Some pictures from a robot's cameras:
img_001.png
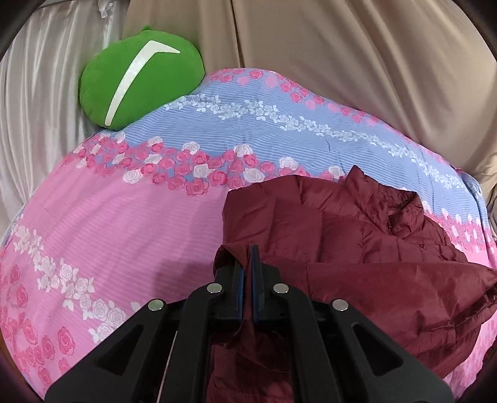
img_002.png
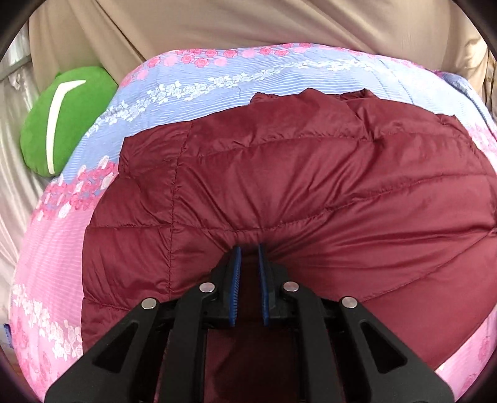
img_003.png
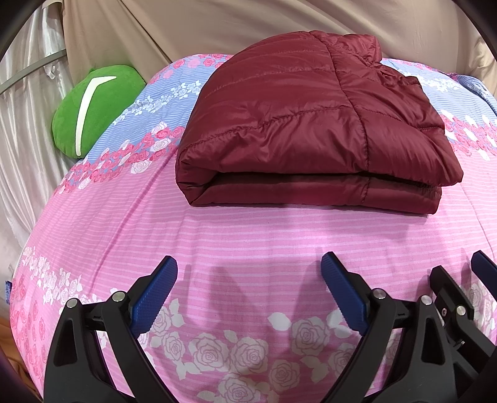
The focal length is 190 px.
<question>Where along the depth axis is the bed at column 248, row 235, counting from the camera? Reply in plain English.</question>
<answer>The bed at column 248, row 235 sits about 14.2 cm away.</answer>
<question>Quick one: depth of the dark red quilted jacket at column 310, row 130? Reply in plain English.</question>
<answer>The depth is 11.0 cm.</answer>
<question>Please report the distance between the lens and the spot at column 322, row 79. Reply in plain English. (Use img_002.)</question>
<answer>27.5 cm from the camera.</answer>
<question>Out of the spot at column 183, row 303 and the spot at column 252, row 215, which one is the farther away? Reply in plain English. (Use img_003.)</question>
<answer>The spot at column 252, row 215 lies farther out.</answer>
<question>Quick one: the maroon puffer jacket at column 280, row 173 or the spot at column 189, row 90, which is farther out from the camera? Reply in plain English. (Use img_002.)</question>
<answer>Farther: the spot at column 189, row 90</answer>
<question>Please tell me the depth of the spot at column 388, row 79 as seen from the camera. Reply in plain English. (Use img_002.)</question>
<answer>Close to 26.1 cm.</answer>
